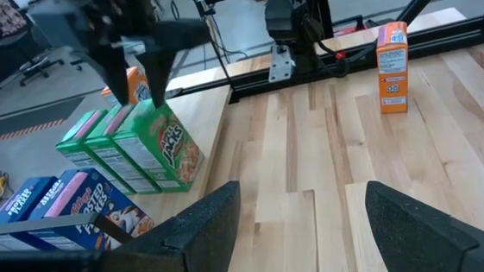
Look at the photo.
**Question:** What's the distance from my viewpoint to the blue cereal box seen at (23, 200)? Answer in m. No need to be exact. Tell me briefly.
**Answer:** 0.29m, roughly.

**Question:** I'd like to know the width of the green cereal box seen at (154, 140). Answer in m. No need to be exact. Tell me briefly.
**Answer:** Maybe 0.08m.

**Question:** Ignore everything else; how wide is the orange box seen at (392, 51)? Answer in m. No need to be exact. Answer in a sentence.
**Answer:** I'd put it at 0.04m.

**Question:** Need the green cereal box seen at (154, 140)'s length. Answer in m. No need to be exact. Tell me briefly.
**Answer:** Around 0.13m long.

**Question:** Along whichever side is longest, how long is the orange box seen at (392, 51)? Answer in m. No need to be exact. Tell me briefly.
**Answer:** Somewhere around 0.14m.

